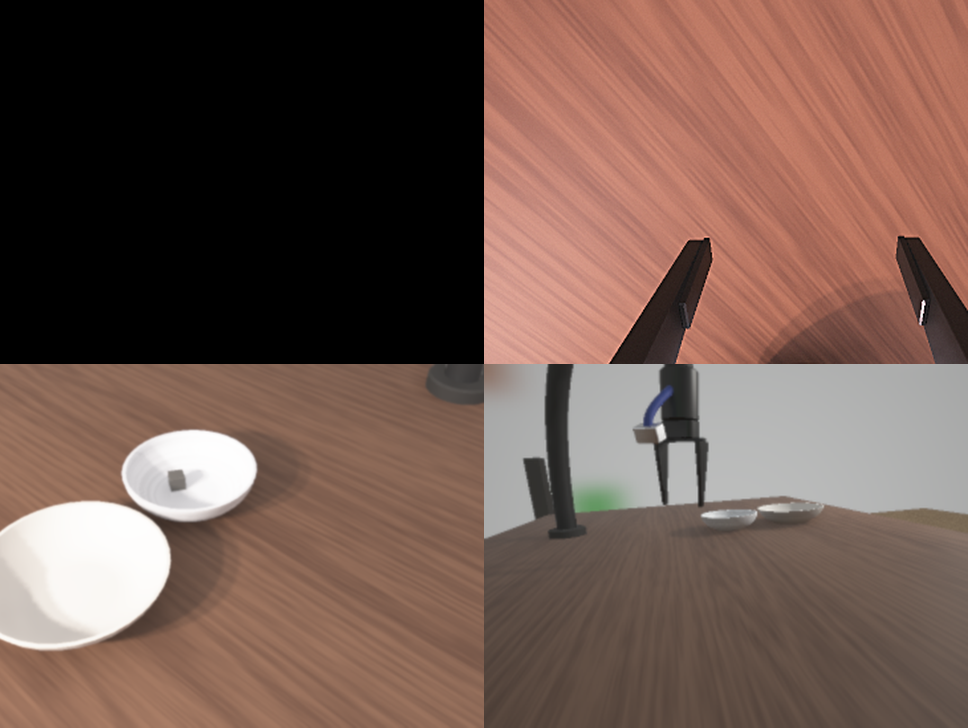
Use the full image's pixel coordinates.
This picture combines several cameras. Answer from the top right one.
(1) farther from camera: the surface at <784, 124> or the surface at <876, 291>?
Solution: The surface at <876, 291>.
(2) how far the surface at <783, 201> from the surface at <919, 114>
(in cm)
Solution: 9.5 centimetres.
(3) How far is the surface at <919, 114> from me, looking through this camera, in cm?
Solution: 18.1 centimetres.
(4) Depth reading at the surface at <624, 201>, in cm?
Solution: 23.1 centimetres.
